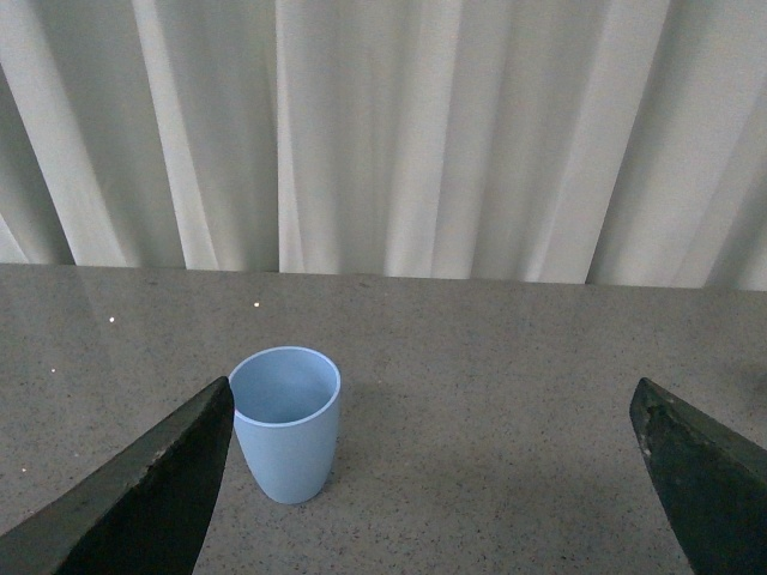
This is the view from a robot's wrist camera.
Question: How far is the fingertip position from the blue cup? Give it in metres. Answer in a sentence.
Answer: That's about 0.31 meters.

